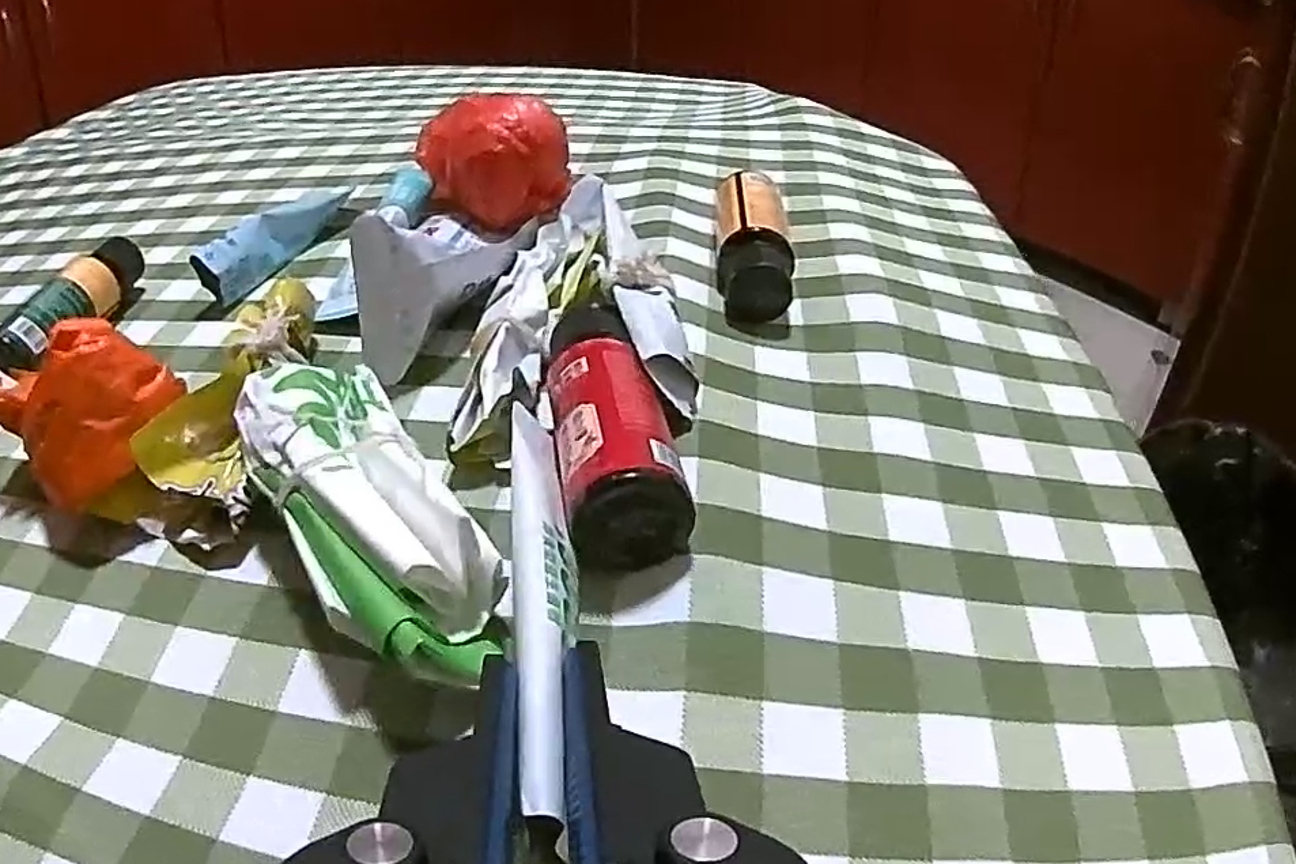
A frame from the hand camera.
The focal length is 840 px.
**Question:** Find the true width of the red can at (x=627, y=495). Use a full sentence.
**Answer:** For the red can at (x=627, y=495), the width is 22 millimetres.

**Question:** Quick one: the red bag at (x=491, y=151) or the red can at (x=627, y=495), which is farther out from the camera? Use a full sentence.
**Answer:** Given the red can at (x=627, y=495) and the red bag at (x=491, y=151), the farther one from the lens is the red bag.

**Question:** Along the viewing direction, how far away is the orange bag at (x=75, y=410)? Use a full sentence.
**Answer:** The orange bag at (x=75, y=410) lies at roughly 166 millimetres from the camera.

